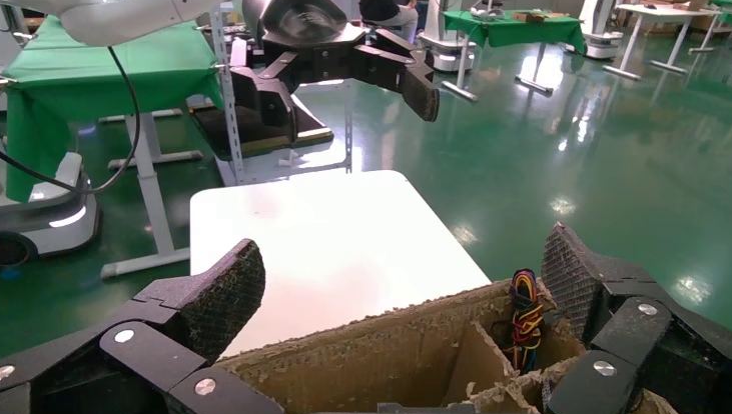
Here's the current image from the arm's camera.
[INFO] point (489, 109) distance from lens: 3.62 m
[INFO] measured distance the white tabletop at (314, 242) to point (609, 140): 2.98 m
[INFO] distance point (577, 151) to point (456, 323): 2.94 m
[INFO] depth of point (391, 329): 0.44 m
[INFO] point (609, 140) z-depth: 3.18 m
